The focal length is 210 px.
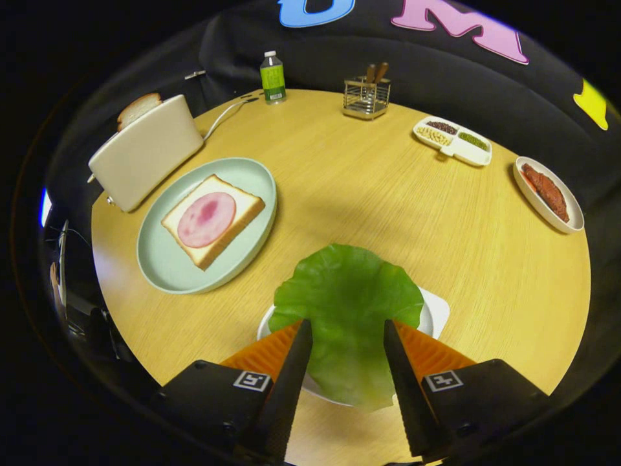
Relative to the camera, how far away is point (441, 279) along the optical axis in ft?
0.590

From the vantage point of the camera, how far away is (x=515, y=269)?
160mm

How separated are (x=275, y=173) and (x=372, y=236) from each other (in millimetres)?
184

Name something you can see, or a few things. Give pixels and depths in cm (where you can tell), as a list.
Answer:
- white cord [232, 108]
- small white tray [435, 310]: 15.6 cm
- brown crust [240, 207]: 23.7 cm
- green label [272, 77]

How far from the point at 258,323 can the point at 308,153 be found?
0.290m

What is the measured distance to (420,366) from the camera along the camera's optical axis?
0.074 m

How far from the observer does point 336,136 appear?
0.346 meters

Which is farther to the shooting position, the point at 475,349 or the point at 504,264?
the point at 504,264

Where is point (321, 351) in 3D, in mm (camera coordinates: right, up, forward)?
(3, -101, 136)

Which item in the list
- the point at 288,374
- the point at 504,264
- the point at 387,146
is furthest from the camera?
the point at 387,146

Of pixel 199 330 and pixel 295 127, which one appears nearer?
pixel 199 330

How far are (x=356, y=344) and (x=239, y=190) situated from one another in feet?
0.747

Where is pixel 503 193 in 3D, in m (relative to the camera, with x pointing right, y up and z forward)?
(0.296, 0.079, 0.225)

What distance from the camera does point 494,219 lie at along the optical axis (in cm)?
20.4

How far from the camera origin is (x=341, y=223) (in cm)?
24.0

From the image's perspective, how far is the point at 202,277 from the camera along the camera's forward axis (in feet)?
0.695

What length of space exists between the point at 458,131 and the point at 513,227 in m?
0.257

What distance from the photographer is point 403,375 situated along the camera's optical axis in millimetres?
75
